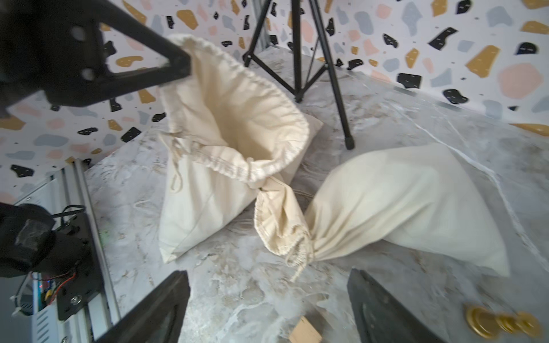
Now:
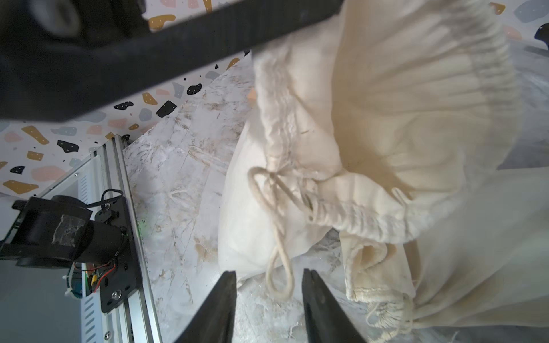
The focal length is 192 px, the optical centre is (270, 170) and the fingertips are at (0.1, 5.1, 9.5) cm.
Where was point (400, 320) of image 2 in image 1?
[306, 253]
